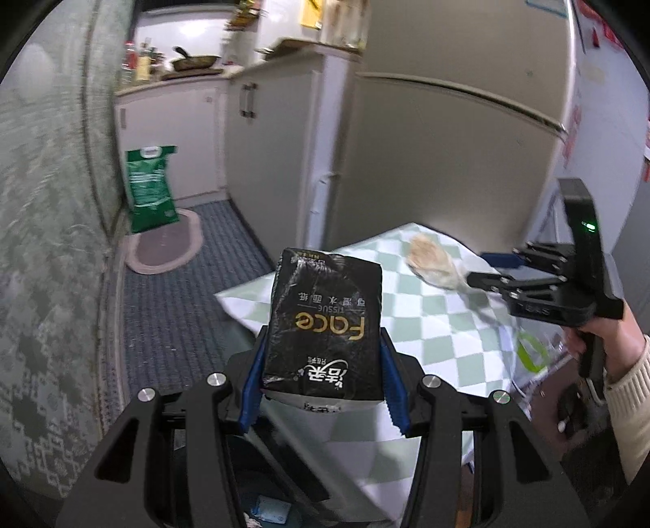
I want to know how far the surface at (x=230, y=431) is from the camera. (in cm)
6.1 centimeters
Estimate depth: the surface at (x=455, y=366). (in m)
0.171 meters
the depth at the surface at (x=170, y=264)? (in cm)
87.5 centimeters
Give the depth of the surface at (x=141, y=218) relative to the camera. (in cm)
97.7 centimeters
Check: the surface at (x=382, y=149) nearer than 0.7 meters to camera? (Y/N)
Y
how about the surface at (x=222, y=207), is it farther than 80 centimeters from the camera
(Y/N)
Y
